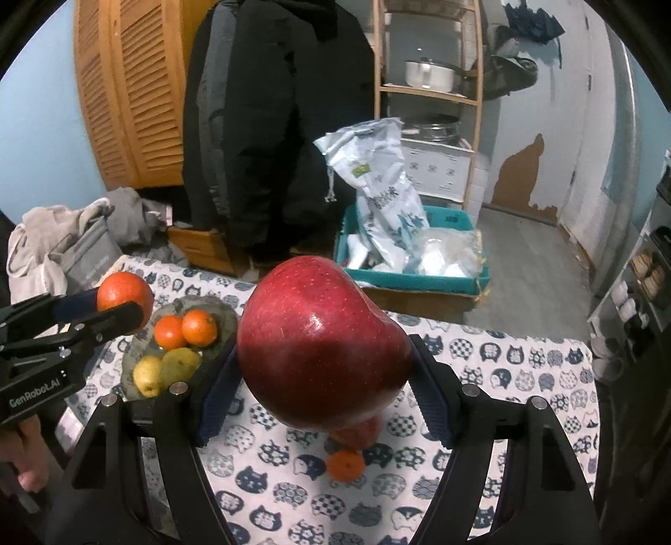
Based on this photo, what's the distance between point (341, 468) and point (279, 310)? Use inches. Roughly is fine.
I get 10 inches.
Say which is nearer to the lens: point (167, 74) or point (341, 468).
It looks like point (341, 468) is nearer.
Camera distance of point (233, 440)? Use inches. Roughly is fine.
The camera is 11 inches from point (233, 440).
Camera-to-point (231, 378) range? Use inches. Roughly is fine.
Estimated at 4 inches.
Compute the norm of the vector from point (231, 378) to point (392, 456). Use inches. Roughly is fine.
Approximately 11 inches.
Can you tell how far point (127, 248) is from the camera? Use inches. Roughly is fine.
Maybe 30 inches.
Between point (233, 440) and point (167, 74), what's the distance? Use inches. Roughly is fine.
About 35 inches, straight-line.
